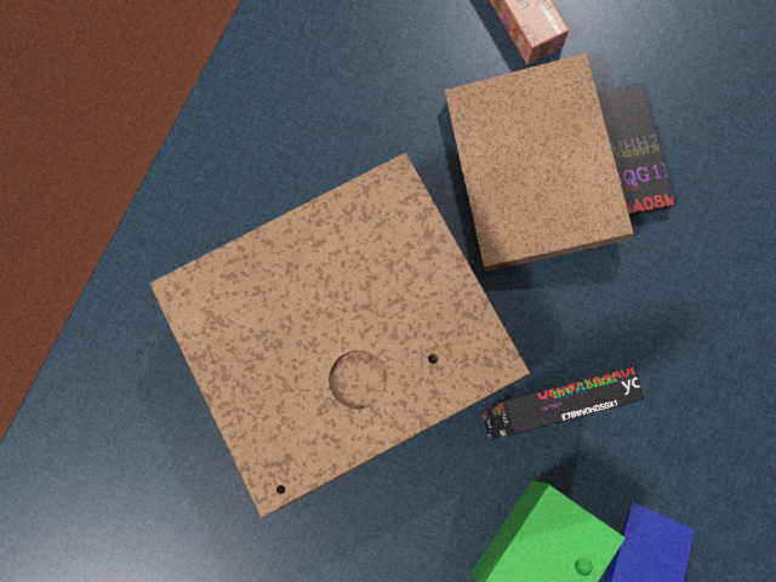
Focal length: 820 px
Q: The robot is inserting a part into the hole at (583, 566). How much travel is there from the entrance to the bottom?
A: 0.6 cm
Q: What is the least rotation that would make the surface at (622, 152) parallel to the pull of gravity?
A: 90°
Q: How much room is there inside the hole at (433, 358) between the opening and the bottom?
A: 0.9 cm
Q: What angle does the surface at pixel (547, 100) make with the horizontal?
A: 9°
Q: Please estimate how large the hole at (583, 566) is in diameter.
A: 1.0 cm
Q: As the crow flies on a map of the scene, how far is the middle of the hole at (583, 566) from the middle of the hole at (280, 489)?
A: 18.0 cm
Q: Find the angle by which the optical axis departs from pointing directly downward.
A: 11°
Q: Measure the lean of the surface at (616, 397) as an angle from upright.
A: 90°
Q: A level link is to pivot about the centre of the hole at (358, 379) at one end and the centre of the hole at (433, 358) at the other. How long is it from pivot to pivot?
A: 4.6 cm
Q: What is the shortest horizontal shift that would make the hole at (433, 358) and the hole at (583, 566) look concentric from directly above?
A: 14.6 cm
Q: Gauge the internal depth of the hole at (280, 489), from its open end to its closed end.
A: 0.8 cm
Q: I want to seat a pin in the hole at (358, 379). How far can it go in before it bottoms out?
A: 0.7 cm
